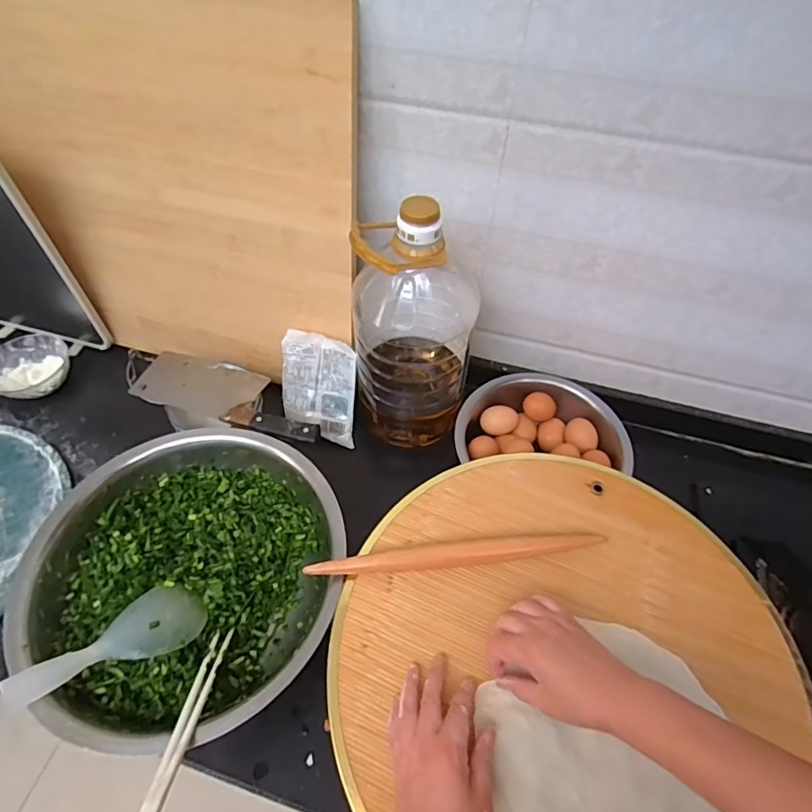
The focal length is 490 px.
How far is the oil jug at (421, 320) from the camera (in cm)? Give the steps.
Endpoints: (412, 195), (420, 447)
Real size ~ 32.8 cm
Apparent size = sqrt((420 - 412)**2 + (447 - 195)**2) = 252 px
Depth = focal length * real size / apparent size = 490 * 32.8 / 252 = 63.8 cm
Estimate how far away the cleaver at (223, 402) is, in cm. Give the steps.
Endpoints: (130, 353), (318, 437)
Real size ~ 29.0 cm
Apparent size = sqrt((318 - 130)**2 + (437 - 353)**2) = 206 px
Depth = focal length * real size / apparent size = 490 * 29.0 / 206 = 69.0 cm
